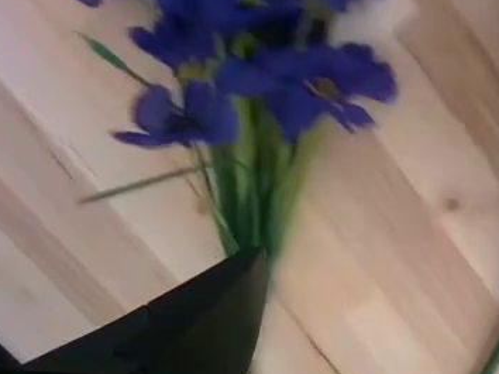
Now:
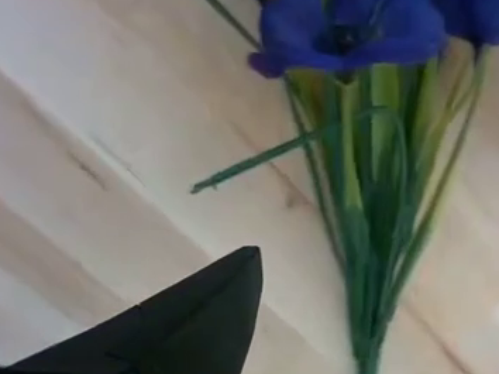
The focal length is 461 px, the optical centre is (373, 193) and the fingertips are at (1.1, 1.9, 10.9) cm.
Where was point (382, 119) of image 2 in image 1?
[242, 168]
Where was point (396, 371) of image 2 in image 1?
[276, 349]
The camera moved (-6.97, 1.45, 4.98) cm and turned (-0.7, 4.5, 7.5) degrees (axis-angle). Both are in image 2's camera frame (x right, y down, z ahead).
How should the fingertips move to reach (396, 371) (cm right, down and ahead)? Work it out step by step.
Match in image 1: (276, 349)
Lens distortion: small
With the camera's turn undone = (276, 349) rotated by (0.7, -4.5, -7.5) degrees = (259, 359)
Parallax in x = 259 − 396 = -137 px
Pixels from centre = 259 − 373 = -114 px
Depth = (focal length × move right − pixels from centre × move ahead) / parallax = (461 × (-6.97) − (-114) × 4.98) / (-137) = (-3213.17 − (-567.72)) / (-137) = -2645.45 / (-137) = 19.3 cm
Right of the camera = (x − centre x) × depth / focal length = (396 − 373) × 19.3 / 461 = 1.0 cm
Down from the camera = (y − centre y) × depth / focal length = (371 − 193) × 19.3 / 461 = 7.5 cm
From the fingertips = (right, down, depth) − fingertips = (1.0, 7.5, 19.3) − (1.1, 1.9, 10.9) = (-0.1, 5.6, 8.4) cm
Between the fingers? no
